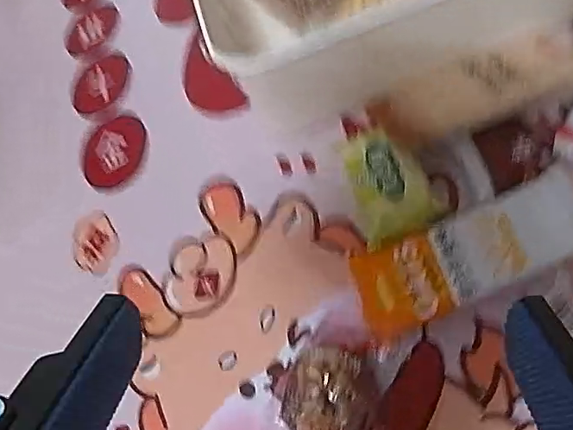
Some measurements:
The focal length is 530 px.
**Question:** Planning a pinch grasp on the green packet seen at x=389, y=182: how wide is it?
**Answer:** 38mm

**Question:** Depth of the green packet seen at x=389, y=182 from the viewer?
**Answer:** 280mm

